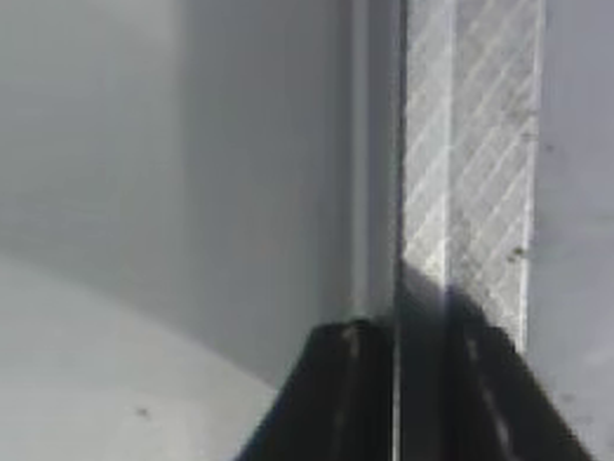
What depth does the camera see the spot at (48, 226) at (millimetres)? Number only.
117

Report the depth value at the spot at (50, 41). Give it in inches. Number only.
4.3

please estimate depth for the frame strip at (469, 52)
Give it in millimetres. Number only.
110

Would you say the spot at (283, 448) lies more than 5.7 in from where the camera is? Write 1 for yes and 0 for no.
0

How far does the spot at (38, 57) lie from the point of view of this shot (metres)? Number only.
0.109

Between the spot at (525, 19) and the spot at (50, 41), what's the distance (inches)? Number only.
1.8

